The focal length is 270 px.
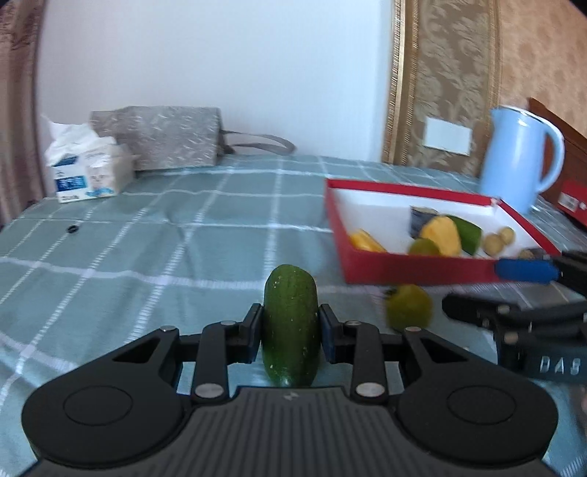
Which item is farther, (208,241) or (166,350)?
(208,241)

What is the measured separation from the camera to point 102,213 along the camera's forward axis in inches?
12.95

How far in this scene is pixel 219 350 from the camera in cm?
8.0

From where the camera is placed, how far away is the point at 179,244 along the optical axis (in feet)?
0.89

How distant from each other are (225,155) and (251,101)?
0.25 m

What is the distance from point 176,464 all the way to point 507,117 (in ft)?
2.35

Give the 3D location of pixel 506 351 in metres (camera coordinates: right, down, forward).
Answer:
(0.097, 0.048, 0.087)

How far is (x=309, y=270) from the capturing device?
9.68 inches

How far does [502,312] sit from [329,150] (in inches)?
30.56

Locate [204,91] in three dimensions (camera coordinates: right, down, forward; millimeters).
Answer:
(-255, -459, 702)

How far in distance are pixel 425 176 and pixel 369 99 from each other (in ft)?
1.03

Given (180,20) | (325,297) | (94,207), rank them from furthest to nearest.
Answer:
1. (180,20)
2. (94,207)
3. (325,297)

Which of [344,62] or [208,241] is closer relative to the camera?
[208,241]

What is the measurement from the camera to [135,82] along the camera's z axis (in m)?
0.66

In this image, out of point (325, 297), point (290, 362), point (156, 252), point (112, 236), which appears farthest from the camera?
point (112, 236)

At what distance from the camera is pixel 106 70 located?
0.62 metres

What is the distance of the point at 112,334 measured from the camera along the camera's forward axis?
16.0 centimetres

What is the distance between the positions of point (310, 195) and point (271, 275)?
0.892ft

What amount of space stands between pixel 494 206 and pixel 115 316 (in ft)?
1.81

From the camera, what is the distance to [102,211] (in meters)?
0.33

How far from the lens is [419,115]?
2.195ft

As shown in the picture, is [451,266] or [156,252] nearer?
[451,266]

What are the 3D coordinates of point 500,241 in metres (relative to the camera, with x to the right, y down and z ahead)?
(0.265, -0.004, 0.272)
